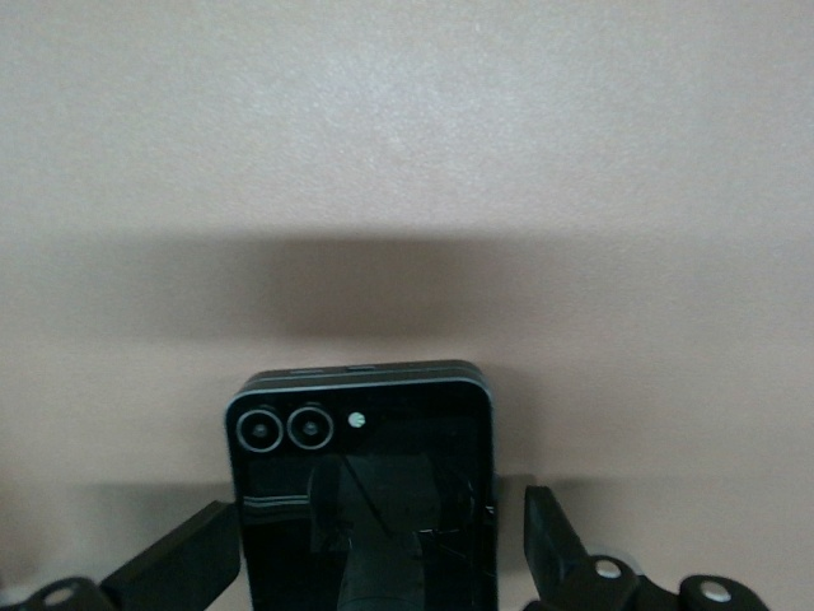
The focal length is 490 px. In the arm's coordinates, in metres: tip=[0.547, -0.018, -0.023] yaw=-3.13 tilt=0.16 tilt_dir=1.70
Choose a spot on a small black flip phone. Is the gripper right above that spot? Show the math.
Small black flip phone: at (361, 483)
Spot straight below the gripper: (380, 497)
Gap right in the image: about -0.003 m
Gap up in the image: about 0.025 m
Image right, in the arm's axes = (cos(yaw), sin(yaw)) = (cos(-3.13), sin(-3.13)) = (-1.000, -0.012)
Image up, in the arm's axes = (-sin(yaw), cos(yaw)) = (0.012, -1.000)
Move = gap right * image right + gap up * image up = -0.003 * (-1.000, -0.012) + 0.025 * (0.012, -1.000) = (0.003, -0.025) m
Goal = tip + move = (0.547, -0.018) + (0.003, -0.025) = (0.550, -0.043) m
Length of the move = sqrt(0.003^2 + (-0.025)^2) = 0.025 m
Lined up (within 0.02 m)? 0.025 >= 0.02, so no
